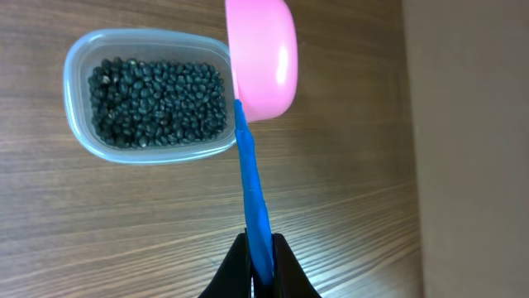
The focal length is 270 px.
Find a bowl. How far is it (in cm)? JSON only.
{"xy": [147, 45], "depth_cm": 25.1}
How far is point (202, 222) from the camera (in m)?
0.334
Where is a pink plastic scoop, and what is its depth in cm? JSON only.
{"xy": [261, 30], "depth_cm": 12.1}
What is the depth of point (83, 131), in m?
0.216
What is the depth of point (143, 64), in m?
0.277
